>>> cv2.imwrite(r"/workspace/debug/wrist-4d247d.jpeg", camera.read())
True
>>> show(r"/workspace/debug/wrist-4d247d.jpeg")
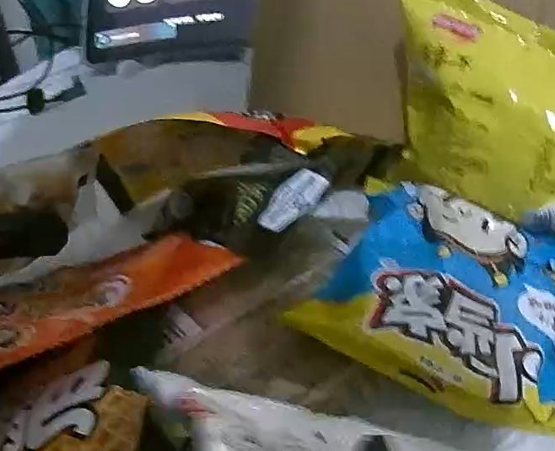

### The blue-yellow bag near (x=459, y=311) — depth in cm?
about 16.3 cm

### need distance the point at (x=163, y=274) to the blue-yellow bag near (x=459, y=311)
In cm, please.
about 10.1 cm

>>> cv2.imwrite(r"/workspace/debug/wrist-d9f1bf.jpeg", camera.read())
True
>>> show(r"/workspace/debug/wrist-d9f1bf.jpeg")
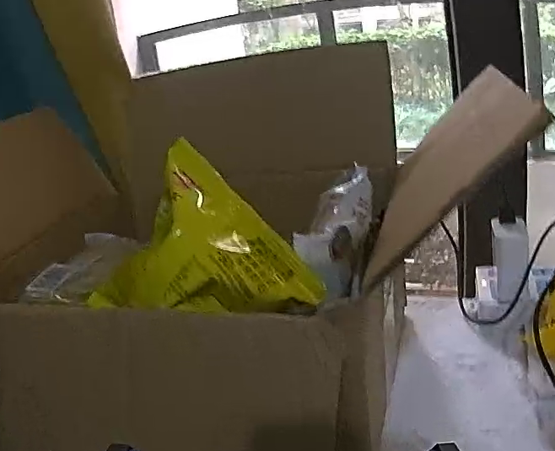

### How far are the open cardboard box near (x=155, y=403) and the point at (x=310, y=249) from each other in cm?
about 11.0 cm

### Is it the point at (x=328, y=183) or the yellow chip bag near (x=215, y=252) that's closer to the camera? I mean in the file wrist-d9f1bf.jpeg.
the yellow chip bag near (x=215, y=252)

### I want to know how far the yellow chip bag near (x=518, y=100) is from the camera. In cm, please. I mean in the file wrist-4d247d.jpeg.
about 17.7 cm

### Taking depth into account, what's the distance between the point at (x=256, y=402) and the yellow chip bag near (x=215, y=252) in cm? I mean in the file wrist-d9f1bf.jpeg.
about 7.6 cm

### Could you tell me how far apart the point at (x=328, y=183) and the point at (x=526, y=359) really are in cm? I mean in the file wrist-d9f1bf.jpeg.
about 21.8 cm

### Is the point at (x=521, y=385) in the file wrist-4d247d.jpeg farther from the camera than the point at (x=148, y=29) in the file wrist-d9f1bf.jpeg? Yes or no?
no

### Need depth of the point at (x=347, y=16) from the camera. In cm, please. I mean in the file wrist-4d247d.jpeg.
about 26.5 cm

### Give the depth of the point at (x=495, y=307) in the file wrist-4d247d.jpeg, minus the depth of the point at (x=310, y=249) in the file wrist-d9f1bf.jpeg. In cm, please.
-10.1 cm

